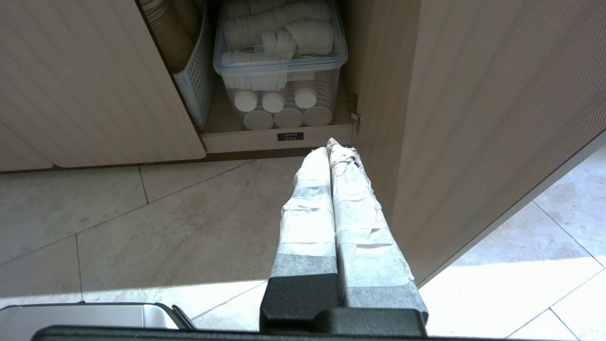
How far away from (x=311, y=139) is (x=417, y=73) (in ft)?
1.454

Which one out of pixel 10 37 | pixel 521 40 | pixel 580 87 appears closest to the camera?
pixel 580 87

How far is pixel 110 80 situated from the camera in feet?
2.003

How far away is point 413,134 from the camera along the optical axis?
460 millimetres

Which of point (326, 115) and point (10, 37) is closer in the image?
point (10, 37)

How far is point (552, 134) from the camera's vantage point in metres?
0.223

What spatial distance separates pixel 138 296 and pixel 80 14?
1.904 ft

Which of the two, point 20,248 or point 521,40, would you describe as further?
point 20,248

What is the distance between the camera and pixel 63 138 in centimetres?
74.1

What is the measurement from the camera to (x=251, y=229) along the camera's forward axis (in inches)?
30.70

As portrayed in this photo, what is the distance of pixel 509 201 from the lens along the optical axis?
277 millimetres

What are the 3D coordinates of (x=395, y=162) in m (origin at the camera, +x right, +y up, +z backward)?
(0.161, 0.020, -0.546)

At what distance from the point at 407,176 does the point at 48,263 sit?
86.4 centimetres

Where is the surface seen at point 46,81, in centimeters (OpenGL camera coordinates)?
(-51.8, 18.4, -59.9)

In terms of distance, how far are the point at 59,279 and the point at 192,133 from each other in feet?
1.537

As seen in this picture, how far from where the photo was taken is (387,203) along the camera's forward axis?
607 millimetres

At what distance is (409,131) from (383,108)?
107 millimetres

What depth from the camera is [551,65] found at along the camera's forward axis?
8.53 inches

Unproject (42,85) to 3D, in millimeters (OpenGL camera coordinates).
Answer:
(-534, 178, -607)

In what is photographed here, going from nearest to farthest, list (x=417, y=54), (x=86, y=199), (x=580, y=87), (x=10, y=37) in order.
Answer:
(x=580, y=87), (x=417, y=54), (x=10, y=37), (x=86, y=199)

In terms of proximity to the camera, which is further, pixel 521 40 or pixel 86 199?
pixel 86 199

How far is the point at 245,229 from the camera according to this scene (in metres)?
0.780

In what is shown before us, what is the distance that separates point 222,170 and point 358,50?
19.40 inches
